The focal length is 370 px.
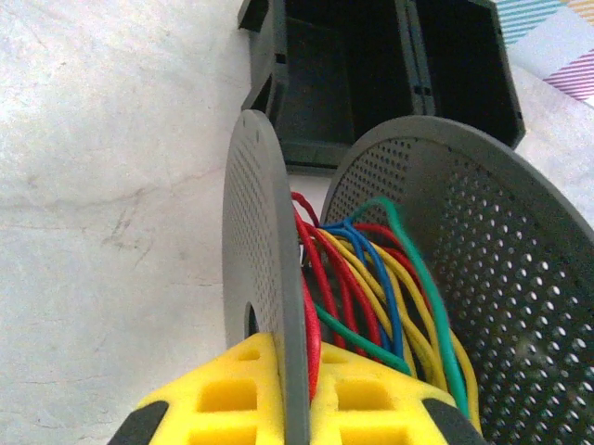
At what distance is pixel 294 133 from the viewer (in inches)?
12.37

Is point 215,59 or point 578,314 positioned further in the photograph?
point 215,59

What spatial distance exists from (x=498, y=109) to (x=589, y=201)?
0.268m

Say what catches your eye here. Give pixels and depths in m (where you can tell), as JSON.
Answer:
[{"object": "cables", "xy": [357, 278]}, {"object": "grey spool", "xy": [492, 278], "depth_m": 0.110}]

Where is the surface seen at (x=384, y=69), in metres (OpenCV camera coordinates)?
(0.078, -0.129, 0.304)

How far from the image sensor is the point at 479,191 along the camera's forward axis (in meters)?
0.109

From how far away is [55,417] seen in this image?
0.203 meters

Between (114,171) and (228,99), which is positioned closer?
(114,171)

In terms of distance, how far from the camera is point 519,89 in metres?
0.482

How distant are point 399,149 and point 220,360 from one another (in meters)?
0.100

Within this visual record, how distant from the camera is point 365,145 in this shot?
156mm

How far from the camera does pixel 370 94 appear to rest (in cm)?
32.2

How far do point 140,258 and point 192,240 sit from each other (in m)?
0.036

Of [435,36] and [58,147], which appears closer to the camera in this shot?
[58,147]

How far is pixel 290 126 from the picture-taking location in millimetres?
315

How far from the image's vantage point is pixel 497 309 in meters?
0.110

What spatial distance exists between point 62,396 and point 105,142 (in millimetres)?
162

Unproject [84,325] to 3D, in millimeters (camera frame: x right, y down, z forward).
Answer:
(-126, 62, 220)
